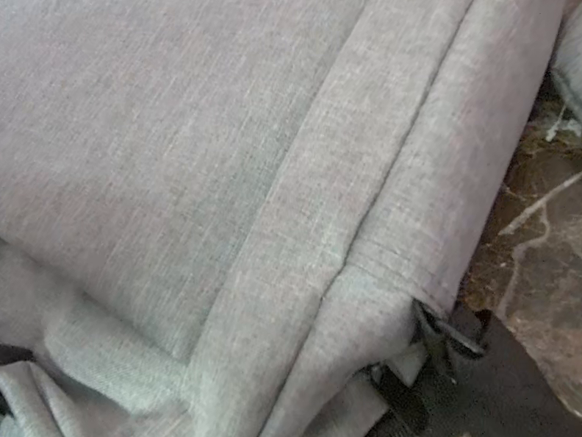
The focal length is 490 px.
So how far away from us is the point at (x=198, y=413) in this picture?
0.142 m.
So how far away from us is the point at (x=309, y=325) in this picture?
0.137 m.
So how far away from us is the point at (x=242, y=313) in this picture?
0.145 m.
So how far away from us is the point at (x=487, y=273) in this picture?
0.210 m.
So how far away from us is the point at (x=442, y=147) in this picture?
0.145 m.
